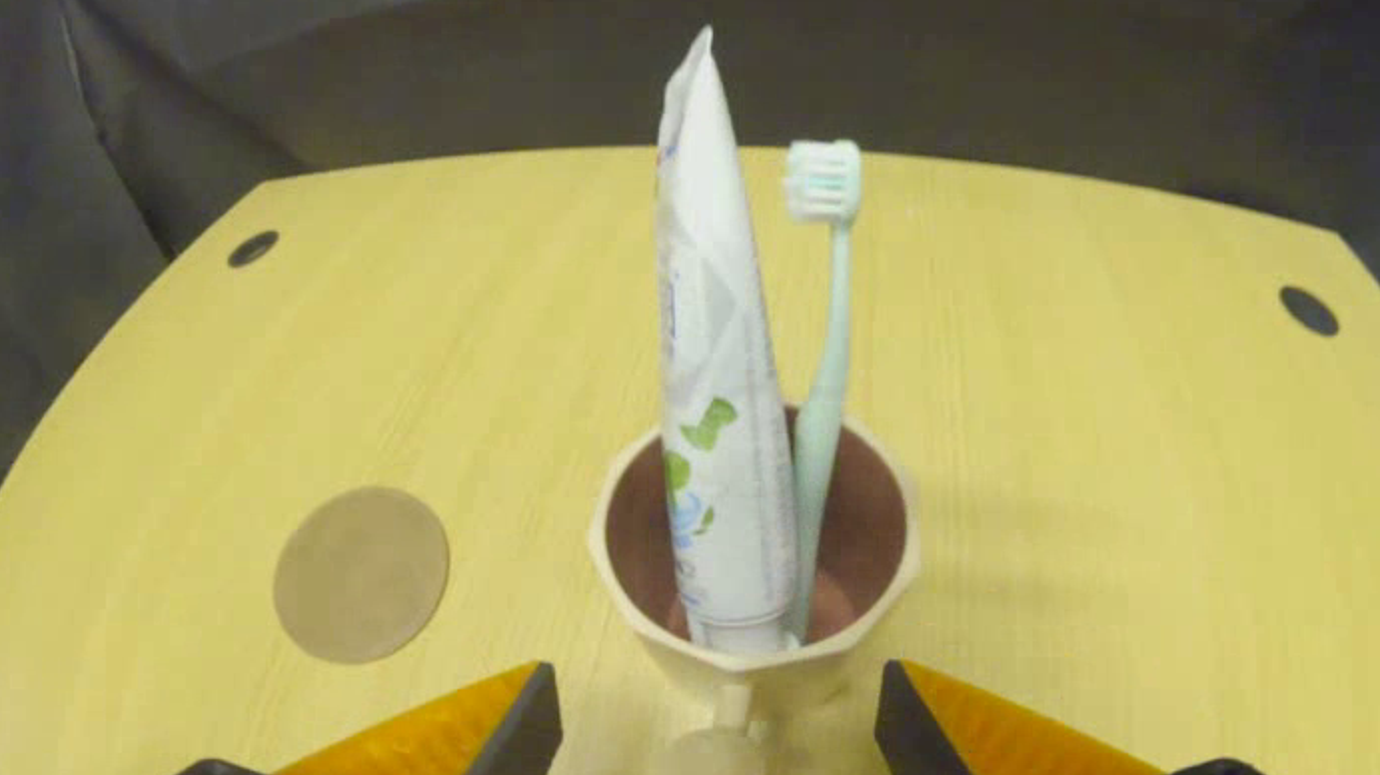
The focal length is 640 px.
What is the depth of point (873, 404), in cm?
27.8
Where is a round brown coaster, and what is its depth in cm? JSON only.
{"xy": [358, 576], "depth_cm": 22.9}
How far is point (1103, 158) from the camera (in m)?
0.364
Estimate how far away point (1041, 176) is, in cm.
41.2
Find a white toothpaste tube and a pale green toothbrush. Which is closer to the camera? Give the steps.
White toothpaste tube: at (715, 344), depth: about 12.4 cm
Pale green toothbrush: at (825, 400), depth: about 15.2 cm
Compare the depths: 12.4 < 15.2
Answer: white toothpaste tube
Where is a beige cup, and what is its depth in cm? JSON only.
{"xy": [735, 674], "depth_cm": 12.3}
